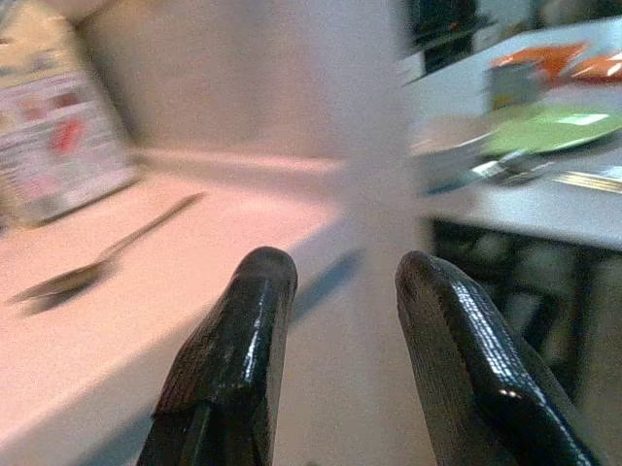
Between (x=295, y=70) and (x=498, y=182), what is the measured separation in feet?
1.055

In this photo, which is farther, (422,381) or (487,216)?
(487,216)

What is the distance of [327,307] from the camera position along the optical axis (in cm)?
30.9

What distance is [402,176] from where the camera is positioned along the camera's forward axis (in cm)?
32.7

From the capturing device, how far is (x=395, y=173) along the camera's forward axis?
31.9cm

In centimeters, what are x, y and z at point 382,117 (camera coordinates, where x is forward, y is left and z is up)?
(29.2, -4.9, 8.4)

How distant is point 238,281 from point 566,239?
1.195 feet

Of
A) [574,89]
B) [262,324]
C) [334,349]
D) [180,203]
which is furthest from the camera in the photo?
[574,89]

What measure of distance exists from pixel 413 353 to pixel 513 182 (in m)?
0.436

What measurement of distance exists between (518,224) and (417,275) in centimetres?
35.4

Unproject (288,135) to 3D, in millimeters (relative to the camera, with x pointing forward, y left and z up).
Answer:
(301, 21, 74)

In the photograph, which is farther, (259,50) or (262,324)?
(259,50)

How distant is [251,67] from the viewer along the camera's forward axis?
291 millimetres

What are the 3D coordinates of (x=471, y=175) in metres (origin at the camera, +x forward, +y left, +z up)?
(0.495, -0.195, 0.071)

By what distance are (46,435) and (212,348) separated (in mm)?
171

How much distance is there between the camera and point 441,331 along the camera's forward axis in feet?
0.231

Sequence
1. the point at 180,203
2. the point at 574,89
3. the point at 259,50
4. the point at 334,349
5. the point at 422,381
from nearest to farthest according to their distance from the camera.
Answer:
the point at 422,381 → the point at 259,50 → the point at 334,349 → the point at 180,203 → the point at 574,89

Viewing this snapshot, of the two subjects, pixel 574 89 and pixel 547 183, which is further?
pixel 574 89

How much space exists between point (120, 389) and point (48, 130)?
36.4 centimetres

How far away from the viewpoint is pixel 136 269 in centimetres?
29.2

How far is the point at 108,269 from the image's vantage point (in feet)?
0.992

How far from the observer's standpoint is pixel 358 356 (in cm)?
35.7

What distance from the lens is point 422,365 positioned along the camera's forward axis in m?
0.088
